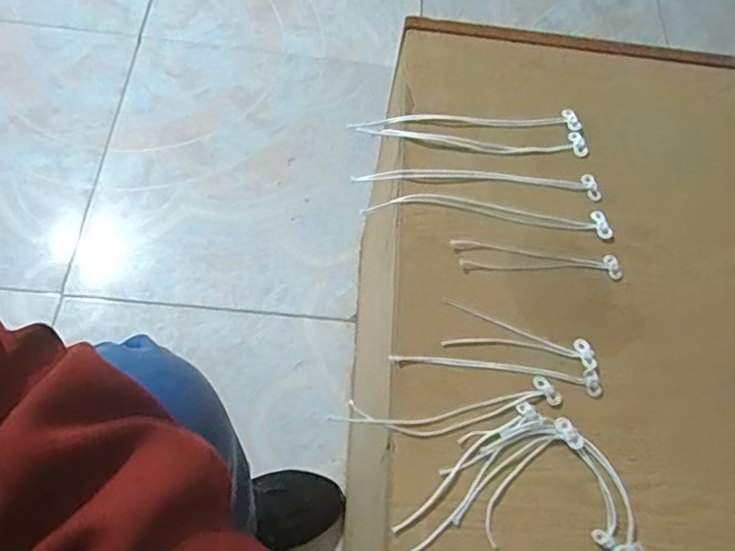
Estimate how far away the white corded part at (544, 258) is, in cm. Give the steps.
Endpoints: (454, 252), (620, 267)
True span ≈ 12.9 cm
Apparent span = √((620 − 454)² + (267 − 252)²) = 167 px
Focal length ≈ 590 px
Depth = focal length × true span ÷ apparent span = 590 × 12.9 ÷ 167 = 45.6 cm
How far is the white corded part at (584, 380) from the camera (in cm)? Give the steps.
Endpoints: (388, 356), (601, 392)
True span ≈ 15.1 cm
Apparent span = √((601 − 388)² + (392 − 356)²) = 216 px
Depth = focal length × true span ÷ apparent span = 590 × 15.1 ÷ 216 = 41.2 cm
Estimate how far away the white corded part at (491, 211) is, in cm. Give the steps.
Endpoints: (376, 205), (613, 231)
True span ≈ 19.1 cm
Apparent span = √((613 − 376)² + (231 − 205)²) = 238 px
Depth = focal length × true span ÷ apparent span = 590 × 19.1 ÷ 238 = 47.3 cm
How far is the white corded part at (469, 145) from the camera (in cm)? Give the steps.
Endpoints: (355, 130), (585, 139)
True span ≈ 19.6 cm
Apparent span = √((585 − 355)² + (139 − 130)²) = 230 px
Depth = focal length × true span ÷ apparent span = 590 × 19.6 ÷ 230 = 50.3 cm
